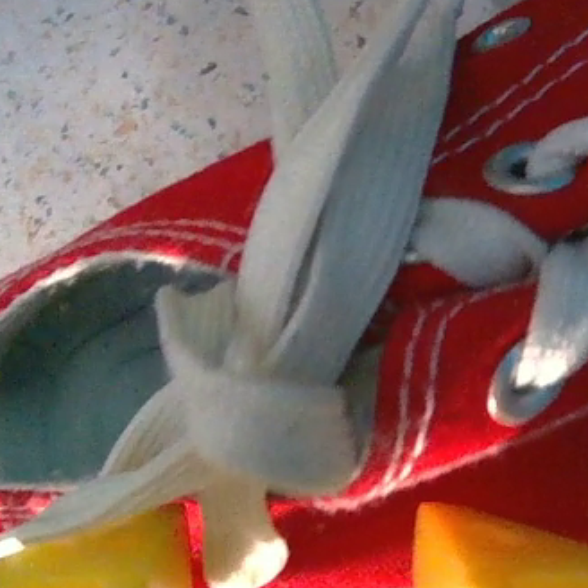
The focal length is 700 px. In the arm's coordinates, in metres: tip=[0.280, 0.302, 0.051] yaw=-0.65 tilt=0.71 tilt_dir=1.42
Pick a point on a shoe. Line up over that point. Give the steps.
Shoe: pixel (529, 269)
Where the gripper would land: (301, 538)
Error right in the image ≈ 0.032 m
Error up in the image ≈ 0.031 m
Image right, in the arm's axes = (cos(yaw), sin(yaw)) = (cos(-0.65), sin(-0.65)) = (0.796, -0.605)
Image up, in the arm's axes = (-sin(yaw), cos(yaw)) = (0.605, 0.796)
Move = error right × image right + error up × image up = 0.032 × (0.796, -0.605) + 0.031 × (0.605, 0.796) = (0.044, 0.005) m
Target = tip + move = (0.280, 0.302) + (0.044, 0.005) = (0.324, 0.307) m
Length of the move = √(0.044² + 0.005²) = 0.044 m
Lined up to begin with (within 0.02 m)? 0.044 ≥ 0.02, so no
